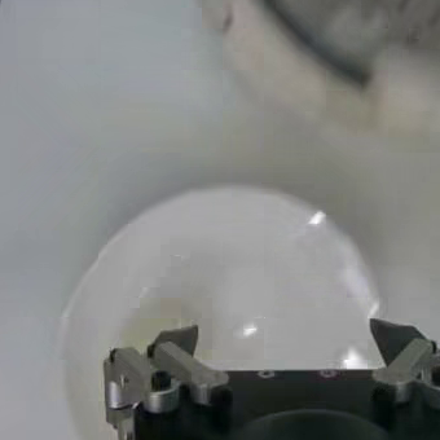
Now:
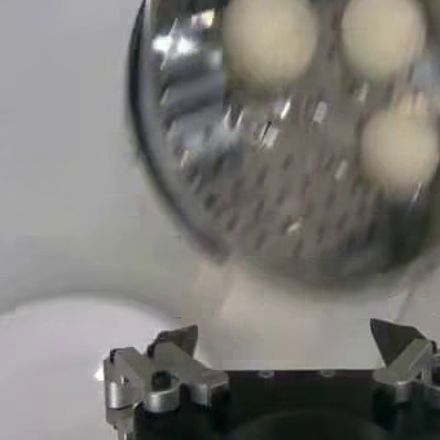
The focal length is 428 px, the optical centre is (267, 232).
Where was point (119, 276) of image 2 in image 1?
[238, 163]
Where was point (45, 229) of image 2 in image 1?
[156, 128]
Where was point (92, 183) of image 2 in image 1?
[188, 70]
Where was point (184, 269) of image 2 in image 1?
[300, 144]
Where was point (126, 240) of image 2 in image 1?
[235, 124]
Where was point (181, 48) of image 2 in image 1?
out of view
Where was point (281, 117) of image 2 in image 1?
out of view
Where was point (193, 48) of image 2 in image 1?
out of view
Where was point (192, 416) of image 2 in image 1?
on the gripper
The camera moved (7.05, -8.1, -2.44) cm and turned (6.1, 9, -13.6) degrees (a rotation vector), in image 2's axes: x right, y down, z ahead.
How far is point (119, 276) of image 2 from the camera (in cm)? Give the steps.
In image 1: (238, 163)
Lens distortion: small
Corrected for the turn = (238, 163) rotated by (-6.1, -9, 13.6) degrees = (183, 195)
Parallax in y = 195 - 276 = -81 px
Pixels from centre = 195 - 232 = -37 px
Depth = (focal length * move down - pixels from centre * move ahead) / parallax = (428 * (-8.1) - (-37) * (-2.44)) / (-81) = (-3466.8 - 90.28) / (-81) = -3557.08 / (-81) = 43.9 cm
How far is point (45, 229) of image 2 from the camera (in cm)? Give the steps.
In image 1: (156, 128)
Lens distortion: small
Corrected for the turn = (156, 128) rotated by (-6.1, -9, 13.6) degrees = (108, 139)
Parallax in y = 139 - 229 = -90 px
Pixels from centre = 139 - 232 = -93 px
Depth = (focal length * move down - pixels from centre * move ahead) / parallax = (428 * (-8.1) - (-93) * (-2.44)) / (-90) = (-3466.8 - 226.92) / (-90) = -3693.72 / (-90) = 41.0 cm
